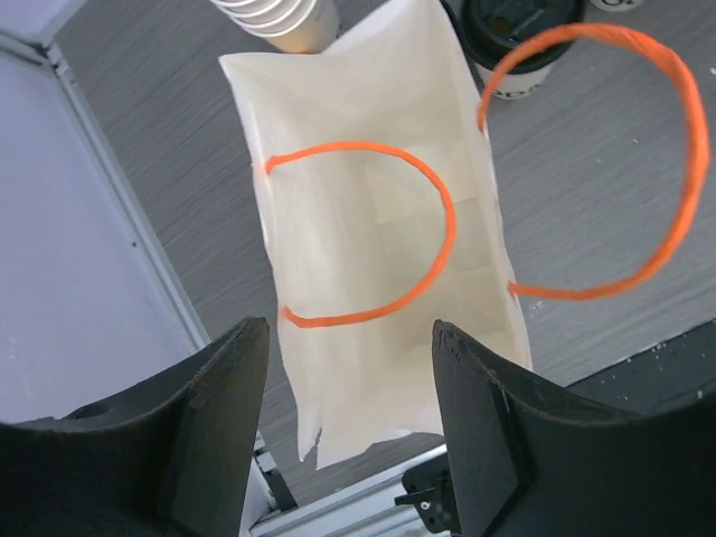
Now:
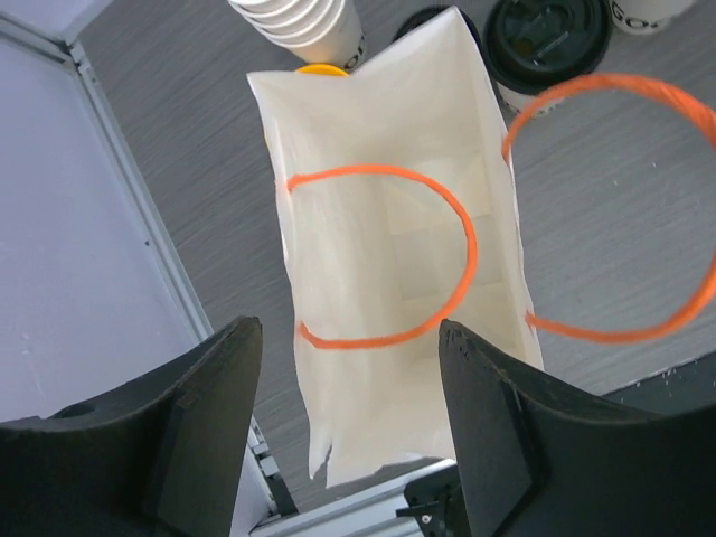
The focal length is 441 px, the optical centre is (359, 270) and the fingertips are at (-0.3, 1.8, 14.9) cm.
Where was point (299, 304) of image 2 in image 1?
[282, 287]
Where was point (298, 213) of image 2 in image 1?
[277, 195]
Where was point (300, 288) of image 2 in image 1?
[282, 271]
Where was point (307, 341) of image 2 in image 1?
[290, 323]
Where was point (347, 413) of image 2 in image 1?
[336, 397]
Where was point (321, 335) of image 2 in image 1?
[305, 315]
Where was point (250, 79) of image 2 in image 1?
[222, 63]
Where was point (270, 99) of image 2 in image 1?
[244, 82]
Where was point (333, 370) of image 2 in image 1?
[319, 351]
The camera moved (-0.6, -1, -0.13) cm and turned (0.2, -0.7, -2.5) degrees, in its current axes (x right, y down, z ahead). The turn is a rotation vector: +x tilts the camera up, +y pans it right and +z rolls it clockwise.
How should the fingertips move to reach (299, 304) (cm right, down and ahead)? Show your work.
Same point in image 1: (282, 287)
Lens distortion: small
With the camera's turn undone = (282, 287) rotated by (-0.2, 0.7, 2.5) degrees = (287, 285)
Disparity in y = 285 - 304 = -19 px
Pixels from centre = 285 - 270 = 15 px
Depth = (focal length · move down - pixels from centre · move ahead) / disparity = (441 · (-1) - 15 · (-0.13)) / (-19) = (-441 - (-1.95)) / (-19) = -439.05 / (-19) = 23.1 cm
Right of the camera = (x - centre x) · depth / focal length = (299 - 359) · 23.1 / 441 = -3.1 cm
Down from the camera = (y - centre y) · depth / focal length = (304 - 270) · 23.1 / 441 = 1.8 cm
From the fingertips = (right, down, depth) - fingertips = (-3.1, 1.8, 23.1) - (-0.3, 1.8, 14.9) = (-2.8, 0.0, 8.2) cm
Between the fingers? no
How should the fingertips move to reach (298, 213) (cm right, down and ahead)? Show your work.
Same point in image 1: (277, 195)
Lens distortion: small
With the camera's turn undone = (277, 195) rotated by (-0.2, 0.7, 2.5) degrees = (286, 193)
Disparity in y = 193 - 213 = -20 px
Pixels from centre = 193 - 270 = -77 px
Depth = (focal length · move down - pixels from centre · move ahead) / disparity = (441 · (-1) - (-77) · (-0.13)) / (-20) = (-441 - 10.01) / (-20) = -451.01 / (-20) = 22.6 cm
Right of the camera = (x - centre x) · depth / focal length = (298 - 359) · 22.6 / 441 = -3.1 cm
Down from the camera = (y - centre y) · depth / focal length = (213 - 270) · 22.6 / 441 = -2.9 cm
From the fingertips = (right, down, depth) - fingertips = (-3.1, -2.9, 22.6) - (-0.3, 1.8, 14.9) = (-2.8, -4.7, 7.7) cm
Between the fingers? no
